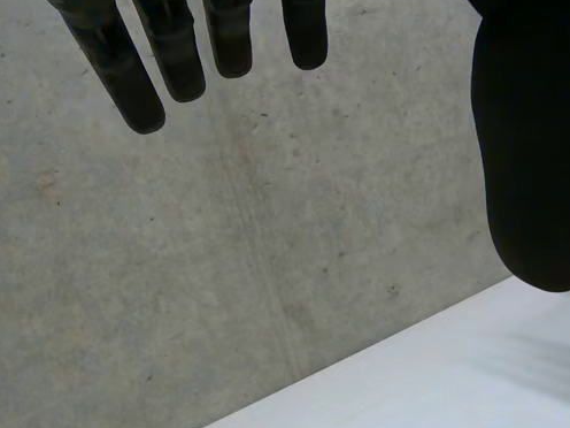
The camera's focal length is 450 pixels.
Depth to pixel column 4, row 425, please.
The camera depth at pixel column 4, row 425 is 60.2 cm.
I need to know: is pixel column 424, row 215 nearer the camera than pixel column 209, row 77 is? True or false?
False
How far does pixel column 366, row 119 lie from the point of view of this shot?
Pixel column 366, row 119 lies at roughly 79.2 cm from the camera.
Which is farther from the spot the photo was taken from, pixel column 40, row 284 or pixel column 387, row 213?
In terms of distance to the camera, between pixel column 40, row 284 and pixel column 387, row 213 the larger belongs to pixel column 387, row 213.
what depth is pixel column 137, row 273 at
From the viewpoint of this photo, pixel column 137, row 273 is 66.1 cm away.
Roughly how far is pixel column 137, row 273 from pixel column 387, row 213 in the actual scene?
Taking depth into account, pixel column 137, row 273 and pixel column 387, row 213 are 42.7 cm apart.
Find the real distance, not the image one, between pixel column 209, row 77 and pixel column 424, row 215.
The estimated distance from pixel column 424, row 215 to pixel column 209, row 77 is 44.8 cm.
